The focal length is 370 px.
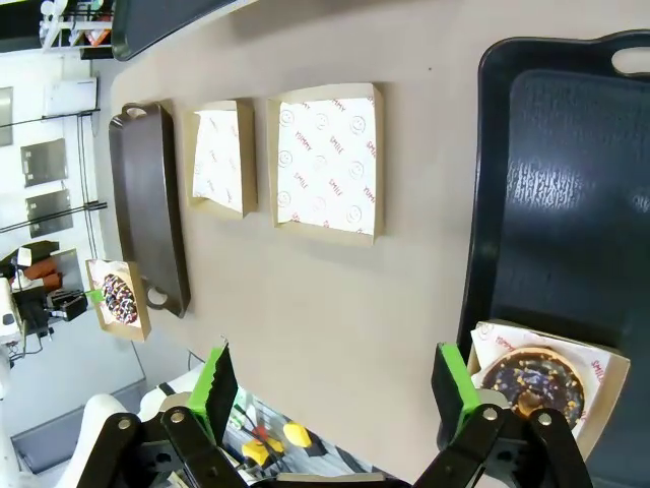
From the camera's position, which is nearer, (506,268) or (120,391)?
(506,268)

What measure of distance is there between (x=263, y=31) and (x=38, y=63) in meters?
3.813

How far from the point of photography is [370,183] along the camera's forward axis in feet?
1.125

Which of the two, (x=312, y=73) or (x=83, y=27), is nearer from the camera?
(x=312, y=73)

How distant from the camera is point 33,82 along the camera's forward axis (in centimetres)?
249.9

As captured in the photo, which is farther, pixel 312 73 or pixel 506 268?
pixel 312 73

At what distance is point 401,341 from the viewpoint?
0.368 meters

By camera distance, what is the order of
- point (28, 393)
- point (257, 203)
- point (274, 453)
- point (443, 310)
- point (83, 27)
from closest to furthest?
1. point (443, 310)
2. point (257, 203)
3. point (274, 453)
4. point (83, 27)
5. point (28, 393)

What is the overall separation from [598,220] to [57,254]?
4.171 m

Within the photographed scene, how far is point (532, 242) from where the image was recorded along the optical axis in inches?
10.12

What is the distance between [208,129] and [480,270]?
0.400 m

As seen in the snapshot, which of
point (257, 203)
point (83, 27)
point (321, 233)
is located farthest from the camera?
point (83, 27)

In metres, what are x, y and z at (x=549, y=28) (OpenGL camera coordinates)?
(0.168, 0.168, -0.205)

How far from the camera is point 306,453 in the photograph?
0.793 meters

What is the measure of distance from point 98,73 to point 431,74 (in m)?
4.071

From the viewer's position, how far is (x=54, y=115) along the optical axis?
109.20 inches

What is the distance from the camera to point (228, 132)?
1.502 feet

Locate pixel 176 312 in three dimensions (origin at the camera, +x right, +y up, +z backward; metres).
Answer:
(-0.287, -0.114, -0.661)

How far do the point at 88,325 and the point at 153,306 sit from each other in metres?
3.635

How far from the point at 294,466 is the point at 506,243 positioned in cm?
83.2

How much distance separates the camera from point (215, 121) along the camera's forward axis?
0.467 meters

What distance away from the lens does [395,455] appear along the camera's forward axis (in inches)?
16.42

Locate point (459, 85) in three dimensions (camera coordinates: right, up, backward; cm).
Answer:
(10.8, 13.6, -26.6)
